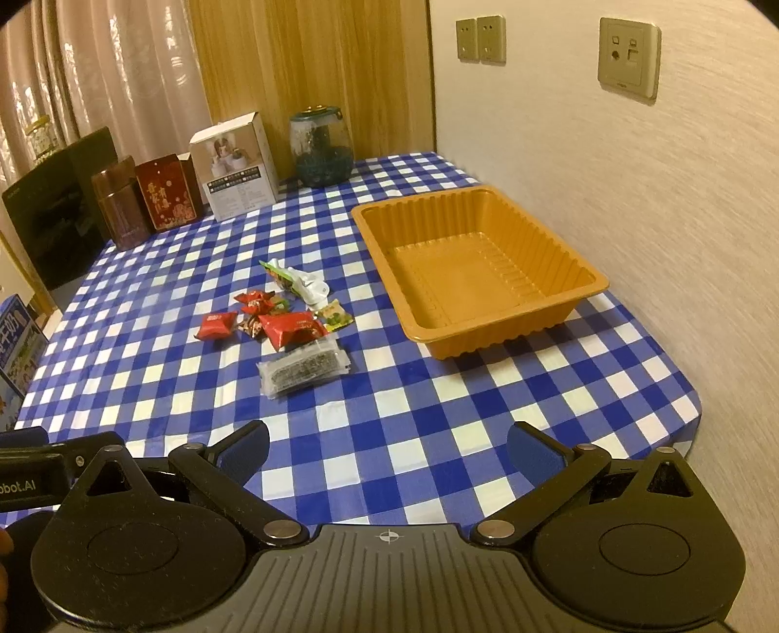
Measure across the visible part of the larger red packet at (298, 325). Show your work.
Physical span ≈ 5.8 cm
Edge pixels: (265, 334), (317, 320)
Span in pixels = √((317 - 265)² + (334 - 320)²) = 54 px
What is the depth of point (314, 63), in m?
0.60
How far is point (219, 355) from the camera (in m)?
0.39
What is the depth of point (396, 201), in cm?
47.0
